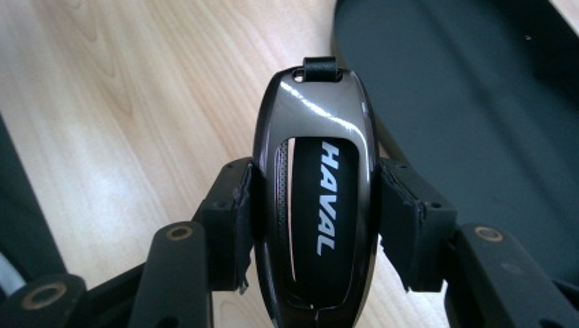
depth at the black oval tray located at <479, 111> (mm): 234
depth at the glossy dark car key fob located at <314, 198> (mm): 88
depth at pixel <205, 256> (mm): 62
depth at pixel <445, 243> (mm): 70
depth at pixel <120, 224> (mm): 235
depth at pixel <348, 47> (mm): 247
